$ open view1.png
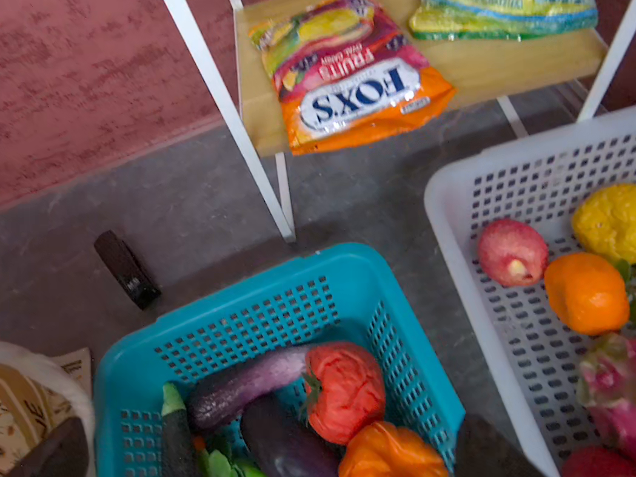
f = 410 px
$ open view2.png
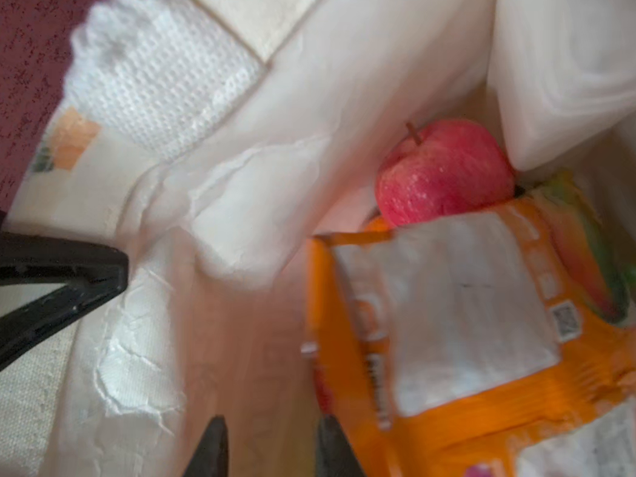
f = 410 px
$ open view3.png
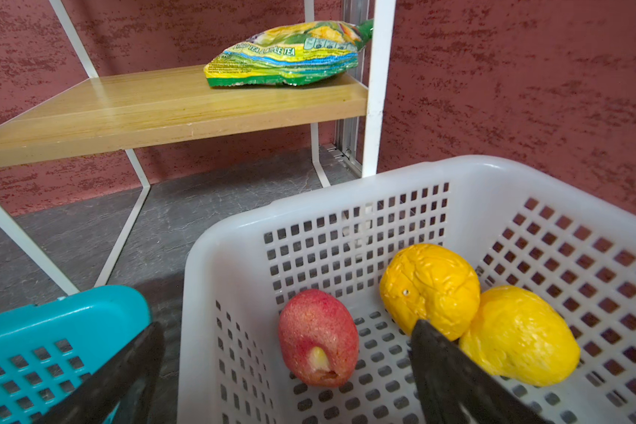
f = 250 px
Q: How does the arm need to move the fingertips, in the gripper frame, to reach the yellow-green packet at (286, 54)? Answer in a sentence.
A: Shift 0.5cm to the right, 9.0cm up and 16.4cm forward.
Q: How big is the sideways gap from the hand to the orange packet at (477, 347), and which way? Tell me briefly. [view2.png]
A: Roughly 7.1cm to the right for the orange packet at (477, 347).
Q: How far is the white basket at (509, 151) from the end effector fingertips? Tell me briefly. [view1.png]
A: About 34.7cm.
